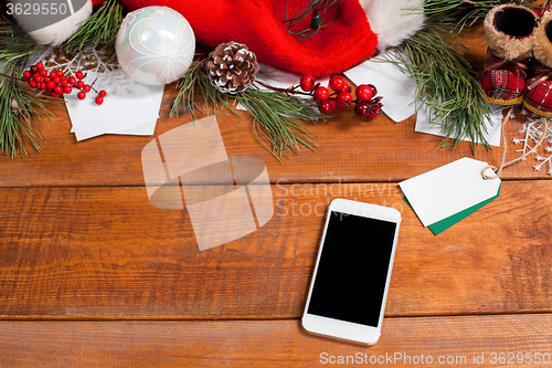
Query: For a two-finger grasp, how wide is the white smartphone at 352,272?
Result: That'd be about 7.2 centimeters.
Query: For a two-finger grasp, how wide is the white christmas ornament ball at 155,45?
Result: That'd be about 7.9 centimeters.
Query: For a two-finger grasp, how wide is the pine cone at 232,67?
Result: That'd be about 5.2 centimeters.
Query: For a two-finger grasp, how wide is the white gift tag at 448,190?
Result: That'd be about 5.0 centimeters.
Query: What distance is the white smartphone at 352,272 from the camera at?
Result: Its depth is about 43.6 centimeters.
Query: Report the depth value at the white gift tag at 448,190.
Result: Its depth is about 46.1 centimeters.
